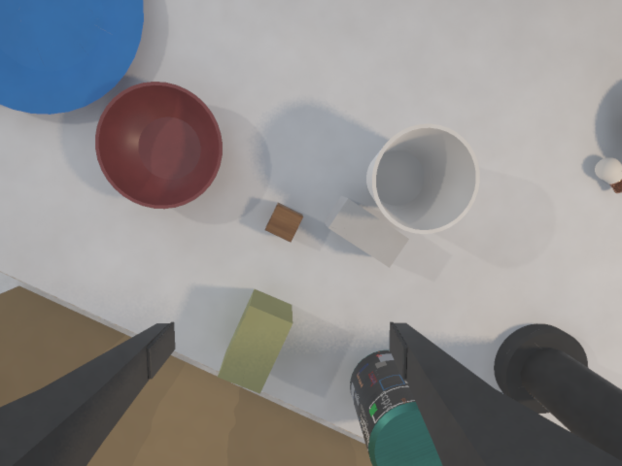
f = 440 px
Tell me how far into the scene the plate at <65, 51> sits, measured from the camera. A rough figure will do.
approximately 39 centimeters

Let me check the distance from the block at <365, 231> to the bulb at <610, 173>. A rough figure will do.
approximately 24 centimeters

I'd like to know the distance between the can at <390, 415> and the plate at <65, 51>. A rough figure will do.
approximately 41 centimeters

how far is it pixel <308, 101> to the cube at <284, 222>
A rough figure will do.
approximately 12 centimeters

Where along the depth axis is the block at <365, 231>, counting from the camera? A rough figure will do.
approximately 38 centimeters

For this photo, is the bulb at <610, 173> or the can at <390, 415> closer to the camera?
the can

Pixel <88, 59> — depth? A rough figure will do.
approximately 39 centimeters

